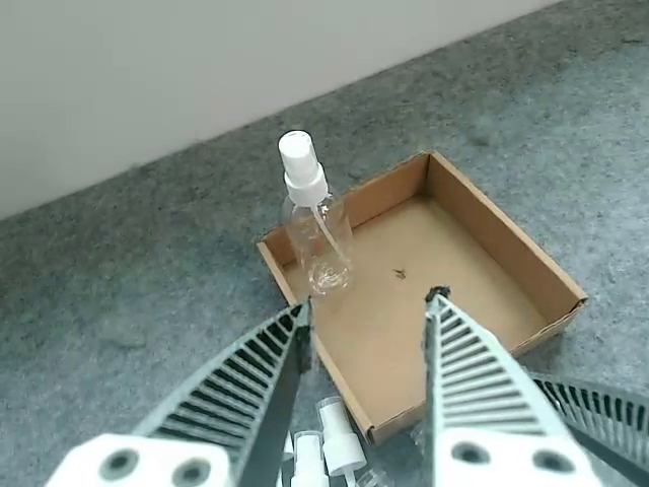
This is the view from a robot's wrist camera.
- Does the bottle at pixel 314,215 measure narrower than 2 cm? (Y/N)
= N
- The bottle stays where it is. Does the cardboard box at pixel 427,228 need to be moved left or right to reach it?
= left
